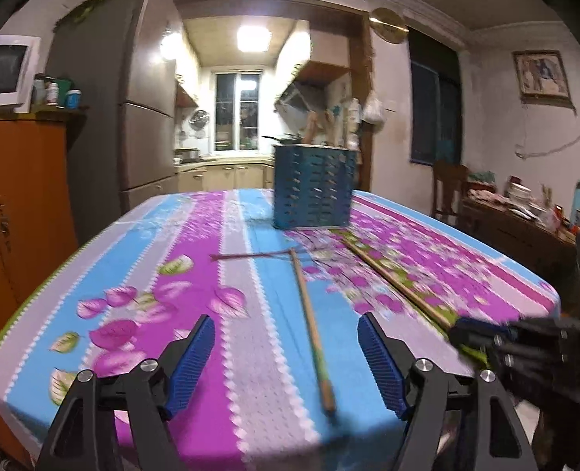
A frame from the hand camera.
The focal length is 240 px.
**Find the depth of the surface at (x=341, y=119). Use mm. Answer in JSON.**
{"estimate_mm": 1973}

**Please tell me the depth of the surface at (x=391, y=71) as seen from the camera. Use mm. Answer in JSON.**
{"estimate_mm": 1410}

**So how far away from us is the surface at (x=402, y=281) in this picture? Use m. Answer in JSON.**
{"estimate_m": 0.251}

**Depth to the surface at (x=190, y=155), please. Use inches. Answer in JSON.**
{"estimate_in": 109.9}

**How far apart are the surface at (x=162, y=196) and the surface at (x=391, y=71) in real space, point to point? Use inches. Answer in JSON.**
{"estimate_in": 70.1}

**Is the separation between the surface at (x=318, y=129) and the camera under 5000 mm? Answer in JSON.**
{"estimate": true}

